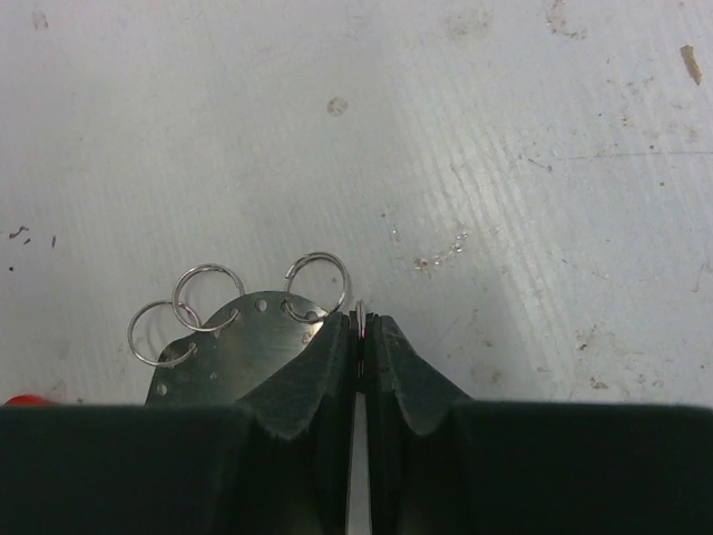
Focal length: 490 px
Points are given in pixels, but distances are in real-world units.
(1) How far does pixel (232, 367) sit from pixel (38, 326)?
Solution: 0.077 m
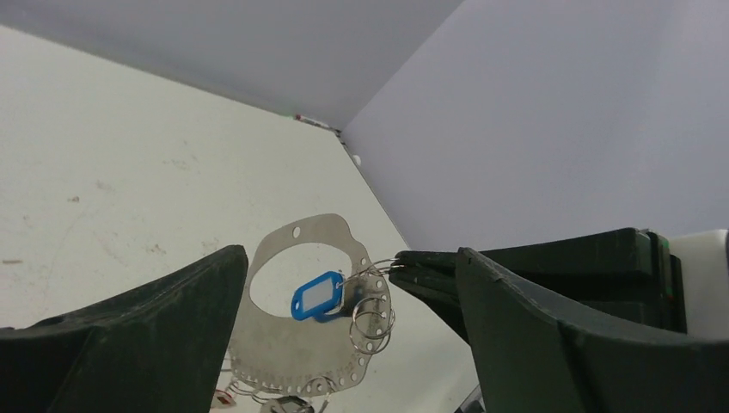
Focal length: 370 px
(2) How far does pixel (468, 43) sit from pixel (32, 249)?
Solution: 0.917 m
